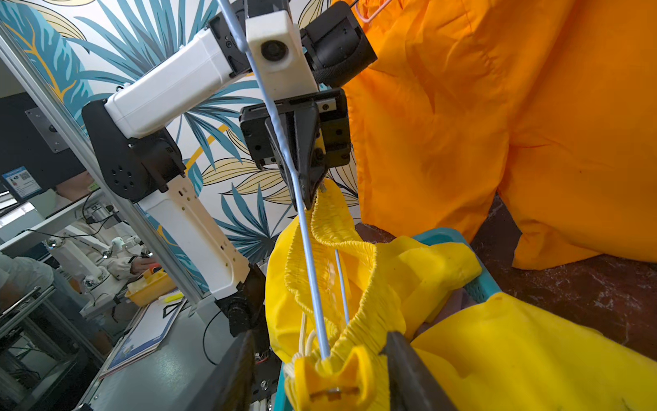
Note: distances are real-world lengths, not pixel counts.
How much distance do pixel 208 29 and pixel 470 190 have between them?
0.421 meters

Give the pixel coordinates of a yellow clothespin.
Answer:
(333,384)

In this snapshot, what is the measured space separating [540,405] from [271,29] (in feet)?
0.857

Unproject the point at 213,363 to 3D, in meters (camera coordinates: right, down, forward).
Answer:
(-0.232, 0.292, 0.565)

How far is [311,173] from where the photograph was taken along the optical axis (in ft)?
0.806

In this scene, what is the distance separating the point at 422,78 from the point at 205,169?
1.880 ft

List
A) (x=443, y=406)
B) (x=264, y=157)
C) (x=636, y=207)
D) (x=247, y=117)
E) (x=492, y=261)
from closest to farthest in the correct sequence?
(x=443, y=406)
(x=247, y=117)
(x=264, y=157)
(x=636, y=207)
(x=492, y=261)

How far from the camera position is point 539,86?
0.342 m

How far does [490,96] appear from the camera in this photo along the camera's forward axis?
1.214 feet

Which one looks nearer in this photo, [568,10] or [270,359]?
[568,10]

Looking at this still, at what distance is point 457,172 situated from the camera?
476 millimetres

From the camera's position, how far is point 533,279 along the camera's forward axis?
0.405 metres

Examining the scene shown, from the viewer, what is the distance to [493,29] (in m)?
0.300

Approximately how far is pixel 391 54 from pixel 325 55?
13.9 cm

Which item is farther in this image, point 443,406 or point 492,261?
point 492,261

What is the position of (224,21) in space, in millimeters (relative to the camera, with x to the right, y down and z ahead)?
(-107, -177, 271)

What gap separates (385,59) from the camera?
15.66 inches

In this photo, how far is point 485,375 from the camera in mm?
195
